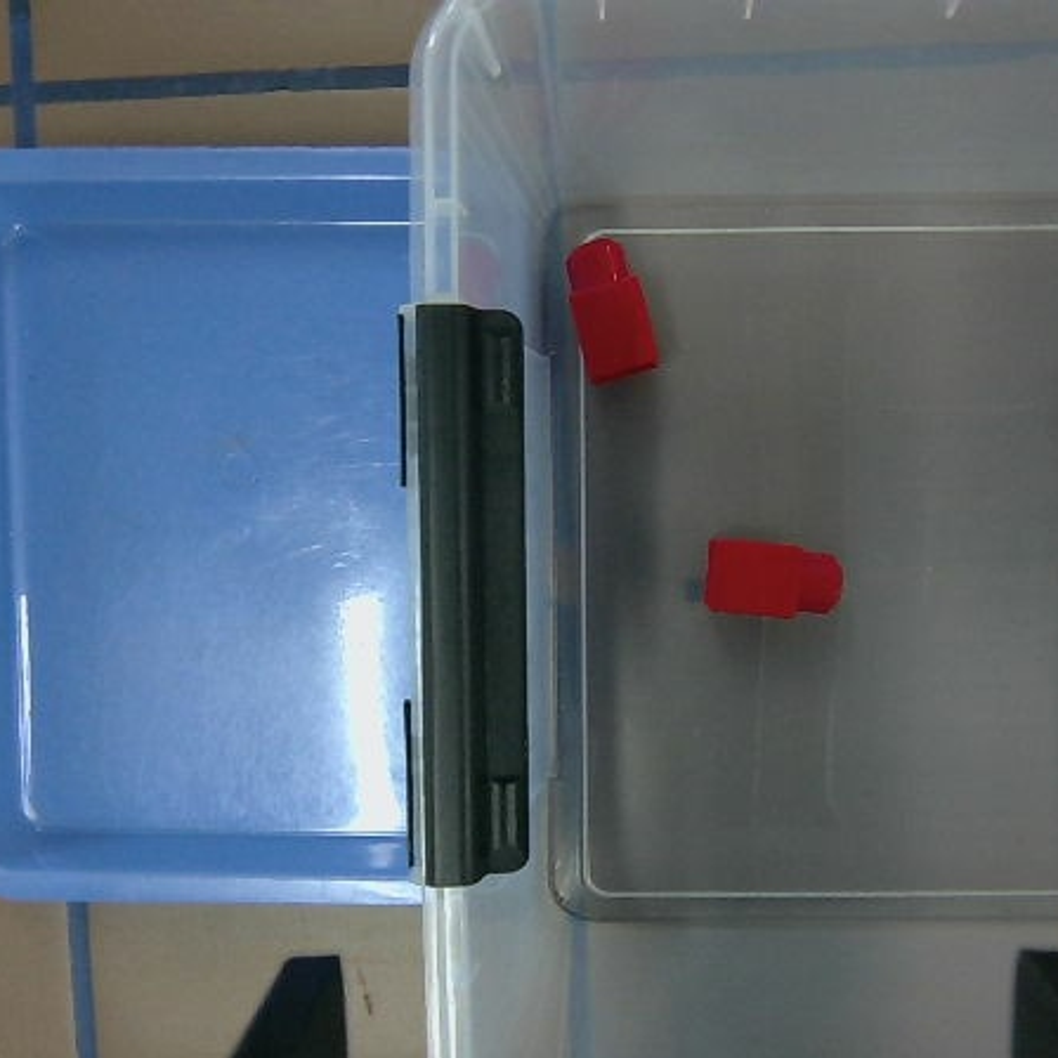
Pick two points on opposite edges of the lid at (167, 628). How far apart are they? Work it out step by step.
Real span ≈ 33.5 cm
Edges: (161, 151), (171, 897)
Span in pixels = √((171 - 161)² + (897 - 151)²) = 746 px
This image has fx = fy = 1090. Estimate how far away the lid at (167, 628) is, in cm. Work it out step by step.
Distance = focal length × real span / span in pixels = 1090 × 33.5 / 746 = 48.9 cm
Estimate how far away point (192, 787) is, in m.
0.518
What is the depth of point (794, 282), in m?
0.491
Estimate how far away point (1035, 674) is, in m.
0.499
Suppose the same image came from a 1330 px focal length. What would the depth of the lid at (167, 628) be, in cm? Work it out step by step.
Distance = focal length × real span / span in pixels = 1330 × 33.5 / 746 = 59.7 cm
